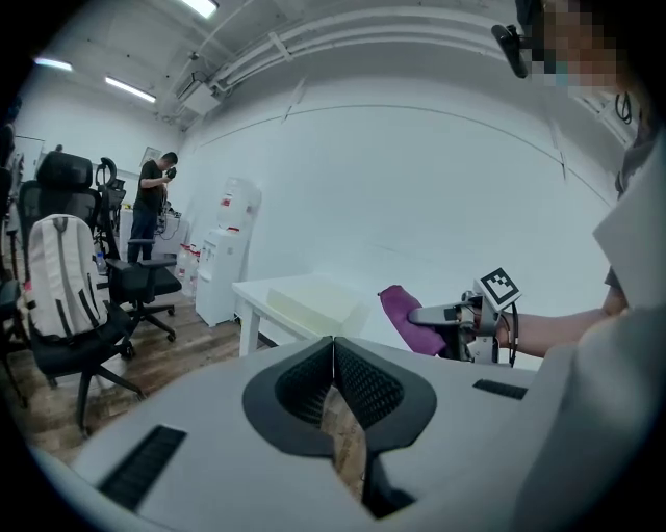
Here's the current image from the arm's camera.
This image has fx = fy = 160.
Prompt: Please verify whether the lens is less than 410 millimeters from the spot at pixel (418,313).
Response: yes

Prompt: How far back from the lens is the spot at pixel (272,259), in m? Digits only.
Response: 1.250

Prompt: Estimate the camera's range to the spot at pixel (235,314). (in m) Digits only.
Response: 1.430

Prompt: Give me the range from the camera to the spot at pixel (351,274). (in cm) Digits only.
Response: 100.3

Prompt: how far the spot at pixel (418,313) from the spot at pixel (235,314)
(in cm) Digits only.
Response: 170.9

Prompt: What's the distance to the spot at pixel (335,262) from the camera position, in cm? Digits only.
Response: 104.3

